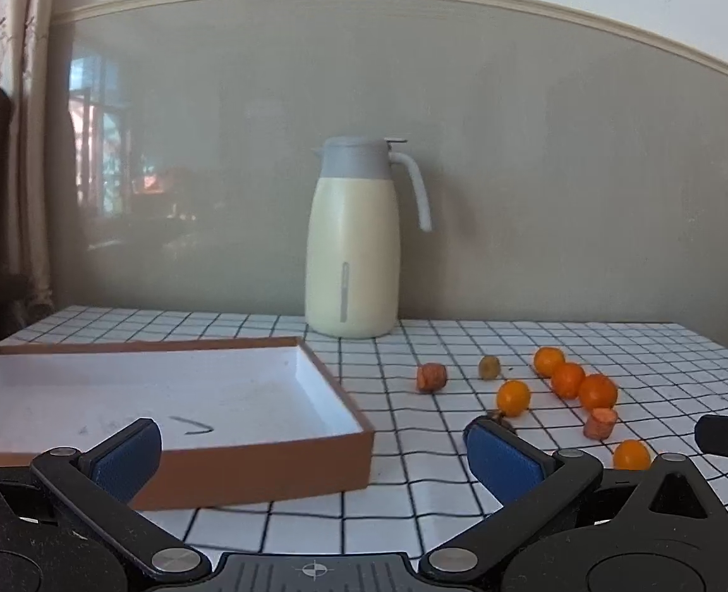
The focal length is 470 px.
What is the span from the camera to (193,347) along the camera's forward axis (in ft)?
1.481

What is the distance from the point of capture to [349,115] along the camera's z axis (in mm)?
719

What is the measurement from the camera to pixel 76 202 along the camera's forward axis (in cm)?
71.5

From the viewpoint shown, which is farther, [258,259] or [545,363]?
[258,259]

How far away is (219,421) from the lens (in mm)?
386

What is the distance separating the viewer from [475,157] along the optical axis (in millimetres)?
742

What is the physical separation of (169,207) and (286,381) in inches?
16.75

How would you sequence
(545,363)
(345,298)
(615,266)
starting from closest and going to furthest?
1. (545,363)
2. (345,298)
3. (615,266)

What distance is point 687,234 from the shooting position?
2.586 ft

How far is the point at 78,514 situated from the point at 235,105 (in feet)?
2.447

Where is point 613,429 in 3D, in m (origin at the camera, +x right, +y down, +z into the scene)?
(0.243, 0.124, 0.400)

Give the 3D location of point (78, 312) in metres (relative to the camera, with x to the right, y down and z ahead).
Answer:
(-0.464, 0.025, 0.675)

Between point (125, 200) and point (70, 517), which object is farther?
point (125, 200)

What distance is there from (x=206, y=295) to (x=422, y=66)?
1.712 ft

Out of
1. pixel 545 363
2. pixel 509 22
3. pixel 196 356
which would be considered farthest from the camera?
pixel 509 22

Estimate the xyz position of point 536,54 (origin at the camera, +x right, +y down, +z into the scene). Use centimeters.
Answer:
(30.8, -41.7, 71.2)

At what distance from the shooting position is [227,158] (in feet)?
2.368

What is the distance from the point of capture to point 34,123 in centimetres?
63.9

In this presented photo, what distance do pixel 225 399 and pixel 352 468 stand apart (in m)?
0.177

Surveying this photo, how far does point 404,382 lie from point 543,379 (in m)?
0.169

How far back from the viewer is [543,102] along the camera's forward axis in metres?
0.729

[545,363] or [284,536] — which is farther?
[545,363]

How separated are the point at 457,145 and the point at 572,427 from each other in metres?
0.495
